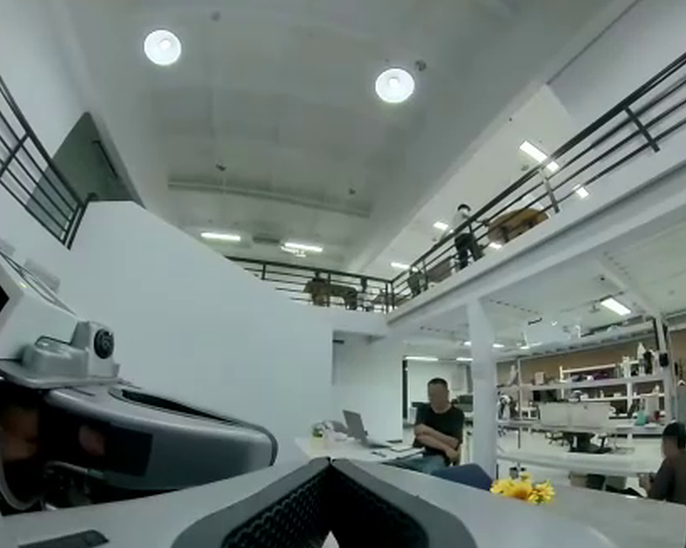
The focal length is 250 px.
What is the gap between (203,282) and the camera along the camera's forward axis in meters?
2.82

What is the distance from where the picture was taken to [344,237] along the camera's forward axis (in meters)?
7.44

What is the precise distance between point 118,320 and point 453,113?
566.4cm

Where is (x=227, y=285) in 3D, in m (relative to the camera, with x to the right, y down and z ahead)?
(-1.412, 0.104, 2.949)

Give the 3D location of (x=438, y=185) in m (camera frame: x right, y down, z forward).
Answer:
(1.747, -1.685, 4.629)

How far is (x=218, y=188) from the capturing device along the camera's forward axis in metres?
5.84

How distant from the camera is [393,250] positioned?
6.76 metres

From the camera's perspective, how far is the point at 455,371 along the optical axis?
6630 millimetres

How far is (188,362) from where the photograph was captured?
2.32 m

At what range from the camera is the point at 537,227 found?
2483mm

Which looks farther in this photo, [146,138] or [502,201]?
[146,138]

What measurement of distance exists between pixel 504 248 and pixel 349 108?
11.777ft

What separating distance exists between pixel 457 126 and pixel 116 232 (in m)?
5.26

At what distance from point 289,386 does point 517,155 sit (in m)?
5.17

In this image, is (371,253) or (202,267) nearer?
(202,267)

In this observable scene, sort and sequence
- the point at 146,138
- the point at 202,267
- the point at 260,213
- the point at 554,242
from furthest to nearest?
the point at 260,213 → the point at 146,138 → the point at 202,267 → the point at 554,242

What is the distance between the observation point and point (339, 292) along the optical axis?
526.0 centimetres

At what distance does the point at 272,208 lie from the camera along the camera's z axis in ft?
21.56

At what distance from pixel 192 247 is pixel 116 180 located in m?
3.87

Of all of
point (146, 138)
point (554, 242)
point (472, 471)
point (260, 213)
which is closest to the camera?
point (472, 471)

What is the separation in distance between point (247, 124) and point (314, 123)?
1281 millimetres

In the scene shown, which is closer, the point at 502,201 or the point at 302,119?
the point at 502,201

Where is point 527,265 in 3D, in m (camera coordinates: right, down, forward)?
(2.094, -0.184, 2.606)
